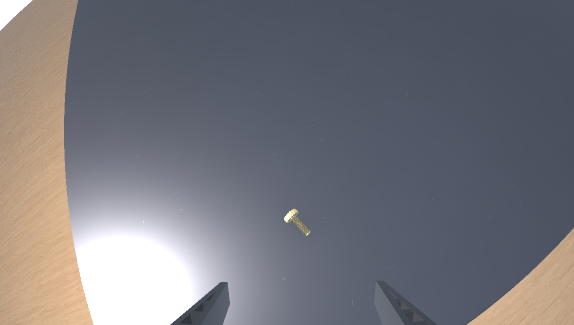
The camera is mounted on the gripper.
Looking at the bolt at (x=296, y=221) and the point at (x=178, y=9), what sits nearer the lens is the bolt at (x=296, y=221).
In camera coordinates, the point at (x=167, y=282) has a depth of two hundred sixty-one millimetres.
The estimated depth of the point at (x=98, y=34) from the camera is four hundred forty-five millimetres.
The distance from the camera to the point at (x=9, y=217) is one thousand three hundred twenty millimetres.
Measured in 3D, the distance from the point at (x=167, y=282) to the bolt at (x=296, y=221) is one hundred forty-three millimetres.
Along the optical axis, the point at (x=265, y=108) is offset behind the point at (x=318, y=210) by fifty-one millimetres.
The point at (x=215, y=148) lies at roughly three hundred eleven millimetres from the camera.
